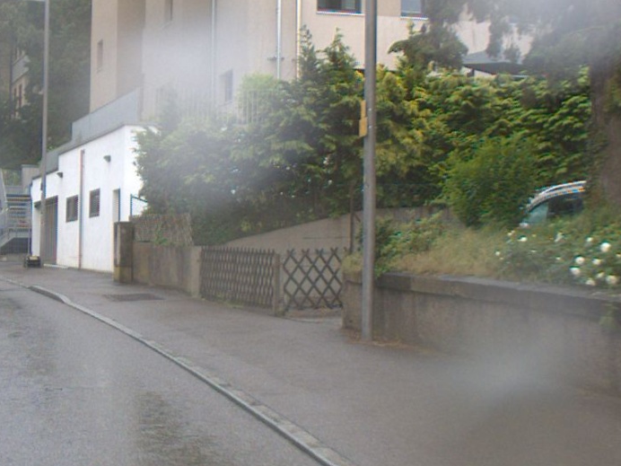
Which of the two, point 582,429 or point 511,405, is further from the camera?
point 511,405

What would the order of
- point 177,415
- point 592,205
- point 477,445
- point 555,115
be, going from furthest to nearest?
point 555,115, point 592,205, point 177,415, point 477,445

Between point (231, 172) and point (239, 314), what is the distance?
4.94 meters

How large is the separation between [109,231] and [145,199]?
7.90ft

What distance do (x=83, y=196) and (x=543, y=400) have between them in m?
31.6

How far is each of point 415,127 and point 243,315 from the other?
21.3 ft

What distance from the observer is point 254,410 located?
1216 cm

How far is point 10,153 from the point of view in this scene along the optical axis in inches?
2514

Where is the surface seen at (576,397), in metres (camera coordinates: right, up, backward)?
(2.14, -1.27, -12.20)

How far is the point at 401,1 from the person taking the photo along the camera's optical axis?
41.7 m

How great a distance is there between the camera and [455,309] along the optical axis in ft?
50.9

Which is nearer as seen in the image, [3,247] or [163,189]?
[163,189]

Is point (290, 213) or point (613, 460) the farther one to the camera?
point (290, 213)

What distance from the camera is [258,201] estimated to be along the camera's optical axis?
27.0 m

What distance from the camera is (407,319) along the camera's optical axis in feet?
55.7

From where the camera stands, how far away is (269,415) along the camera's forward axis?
11.6 metres

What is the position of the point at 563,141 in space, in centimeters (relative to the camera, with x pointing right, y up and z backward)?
(459, 160, -2754)

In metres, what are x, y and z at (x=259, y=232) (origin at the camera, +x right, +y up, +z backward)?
(-0.96, 0.01, -27.76)

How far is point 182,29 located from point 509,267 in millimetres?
29284

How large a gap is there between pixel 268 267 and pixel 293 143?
8.24 feet

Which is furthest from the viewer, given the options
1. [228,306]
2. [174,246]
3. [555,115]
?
[174,246]

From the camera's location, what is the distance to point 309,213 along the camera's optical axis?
28.1 m

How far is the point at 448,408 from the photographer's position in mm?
11707
